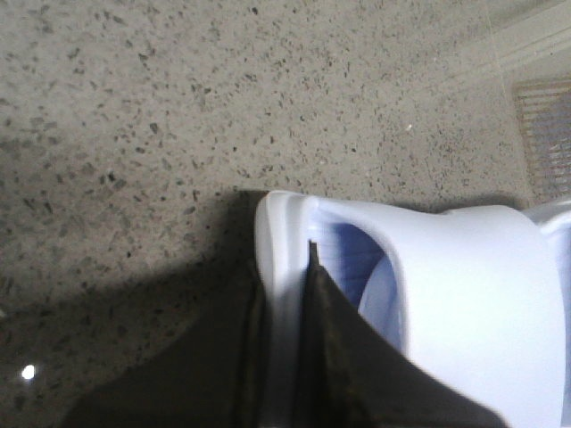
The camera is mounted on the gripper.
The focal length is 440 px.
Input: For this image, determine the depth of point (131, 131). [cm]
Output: 12.7 cm
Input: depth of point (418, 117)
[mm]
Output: 249 mm
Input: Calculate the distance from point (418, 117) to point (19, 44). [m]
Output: 0.198 m
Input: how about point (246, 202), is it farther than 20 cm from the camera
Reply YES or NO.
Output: NO
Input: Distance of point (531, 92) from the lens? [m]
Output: 0.405 m
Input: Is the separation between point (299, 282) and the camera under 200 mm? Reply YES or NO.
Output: YES
